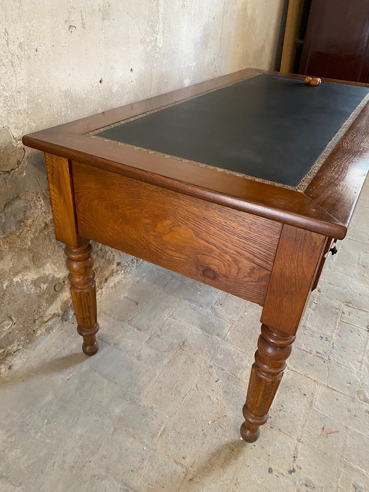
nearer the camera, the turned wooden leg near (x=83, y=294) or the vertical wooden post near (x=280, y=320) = vertical wooden post
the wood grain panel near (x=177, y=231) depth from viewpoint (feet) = 5.4
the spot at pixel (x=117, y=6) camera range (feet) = 6.7
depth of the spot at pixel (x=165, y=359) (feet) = 7.5
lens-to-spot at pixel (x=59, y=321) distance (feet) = 7.7
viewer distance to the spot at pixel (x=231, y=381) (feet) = 7.2
